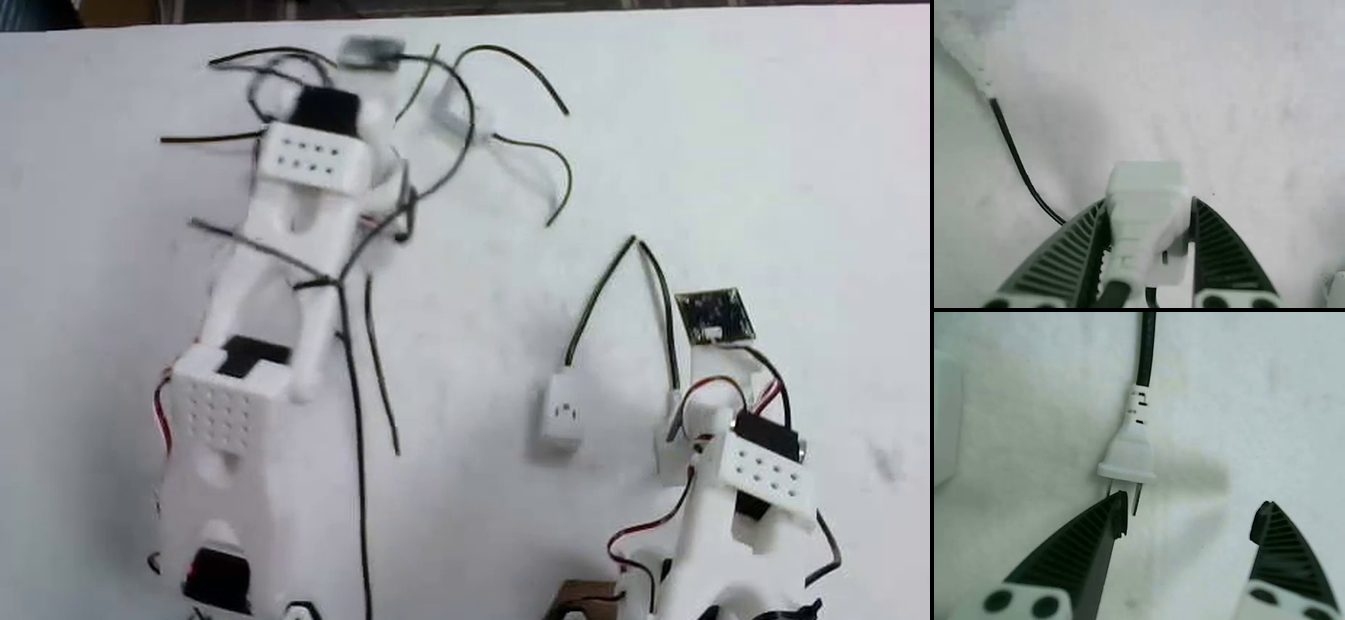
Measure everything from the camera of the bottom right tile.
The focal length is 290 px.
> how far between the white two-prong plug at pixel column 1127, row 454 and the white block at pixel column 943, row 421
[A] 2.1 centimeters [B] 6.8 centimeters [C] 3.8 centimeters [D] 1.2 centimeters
[B] 6.8 centimeters
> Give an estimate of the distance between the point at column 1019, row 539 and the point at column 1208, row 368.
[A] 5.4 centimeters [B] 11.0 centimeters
[B] 11.0 centimeters
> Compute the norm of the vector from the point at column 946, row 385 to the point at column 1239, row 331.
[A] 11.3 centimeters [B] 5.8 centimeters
[A] 11.3 centimeters
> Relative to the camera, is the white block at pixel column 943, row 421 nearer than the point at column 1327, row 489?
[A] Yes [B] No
[A] Yes
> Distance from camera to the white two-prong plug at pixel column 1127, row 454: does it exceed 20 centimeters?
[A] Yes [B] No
[B] No
